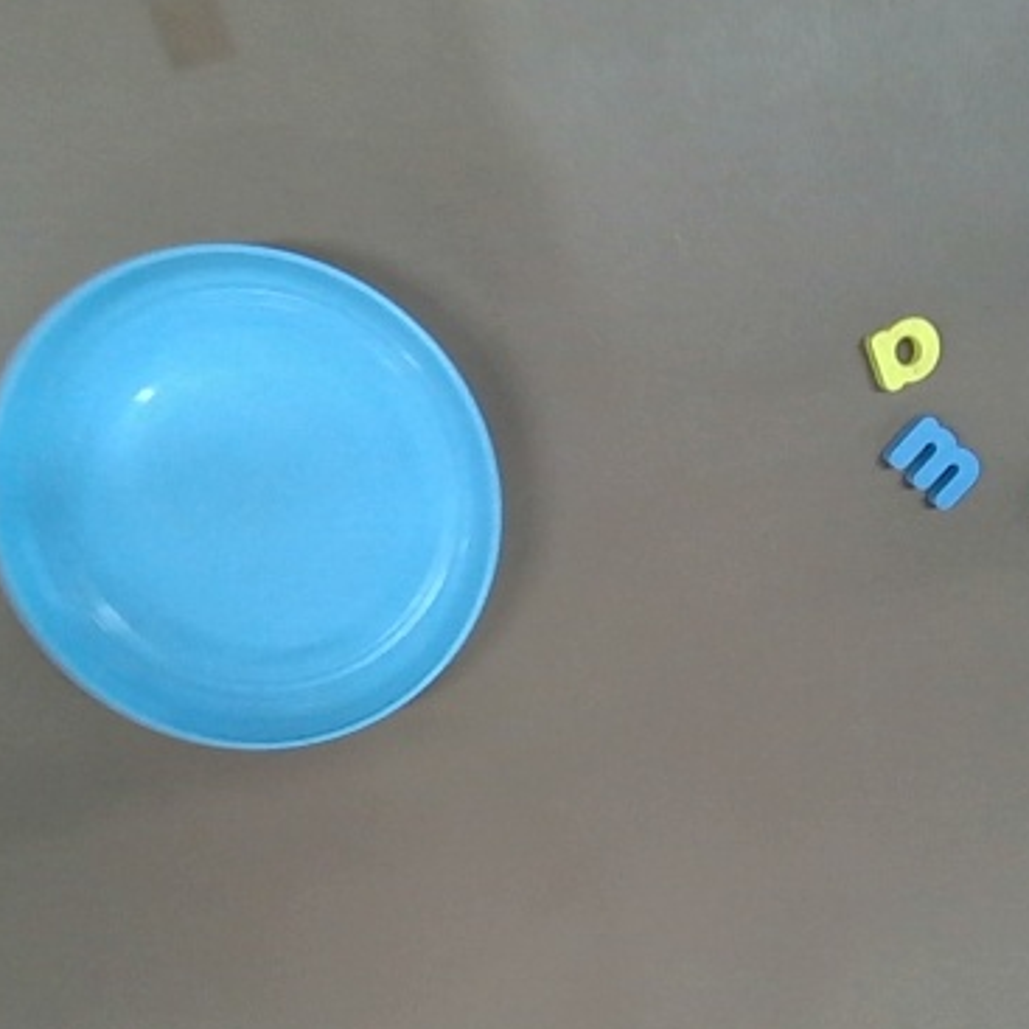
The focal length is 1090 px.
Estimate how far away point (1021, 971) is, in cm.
54.6
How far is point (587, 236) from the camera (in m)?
0.408
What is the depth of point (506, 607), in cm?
46.3
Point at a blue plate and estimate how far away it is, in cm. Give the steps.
Location: (245, 503)
Edge pixels: (241, 248), (241, 747)
Span in pixels = 747 - 248 = 499 px
Real span ≈ 19.7 cm
Distance from the camera = focal length × real span / span in pixels = 1090 × 19.7 / 499 = 43.0 cm
